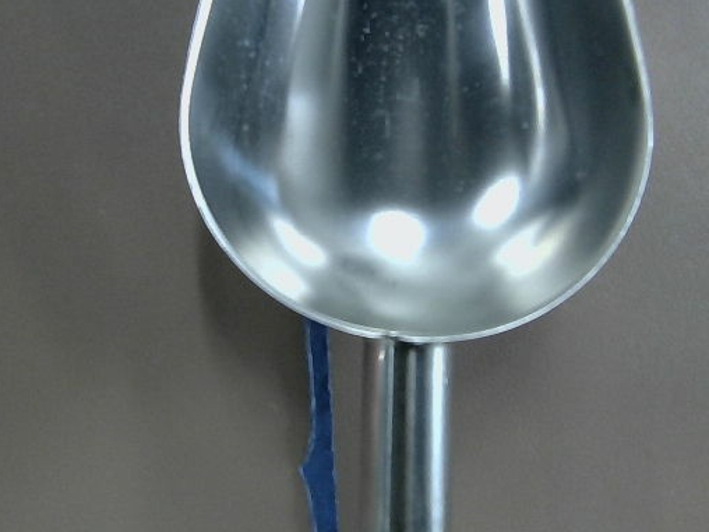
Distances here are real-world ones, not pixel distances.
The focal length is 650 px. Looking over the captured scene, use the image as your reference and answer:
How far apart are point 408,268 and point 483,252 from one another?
0.065 feet

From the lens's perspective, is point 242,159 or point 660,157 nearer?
point 242,159

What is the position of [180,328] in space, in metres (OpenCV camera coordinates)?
(-0.048, 0.017, 0.179)

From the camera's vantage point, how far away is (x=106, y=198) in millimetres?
176

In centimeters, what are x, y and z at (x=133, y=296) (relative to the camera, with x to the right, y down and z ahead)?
(-6.1, 0.9, 17.8)

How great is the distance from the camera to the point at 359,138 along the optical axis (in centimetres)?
16.3

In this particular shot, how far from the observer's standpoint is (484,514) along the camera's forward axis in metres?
0.184

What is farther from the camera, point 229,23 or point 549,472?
point 549,472

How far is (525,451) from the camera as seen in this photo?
0.183 metres

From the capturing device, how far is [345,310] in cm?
15.2

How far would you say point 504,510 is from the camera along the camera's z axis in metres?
0.184

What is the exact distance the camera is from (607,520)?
18.5cm

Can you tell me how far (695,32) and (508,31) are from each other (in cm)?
5.5

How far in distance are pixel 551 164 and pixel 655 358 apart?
0.063m

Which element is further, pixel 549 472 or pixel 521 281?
pixel 549 472

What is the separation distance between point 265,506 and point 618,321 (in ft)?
0.363

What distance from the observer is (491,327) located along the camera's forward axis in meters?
0.155

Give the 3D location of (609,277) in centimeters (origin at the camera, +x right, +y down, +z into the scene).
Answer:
(7.0, 0.3, 18.1)

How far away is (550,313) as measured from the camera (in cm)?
18.1

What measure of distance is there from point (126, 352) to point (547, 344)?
0.384 feet

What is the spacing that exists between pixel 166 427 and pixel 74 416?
2.6 centimetres
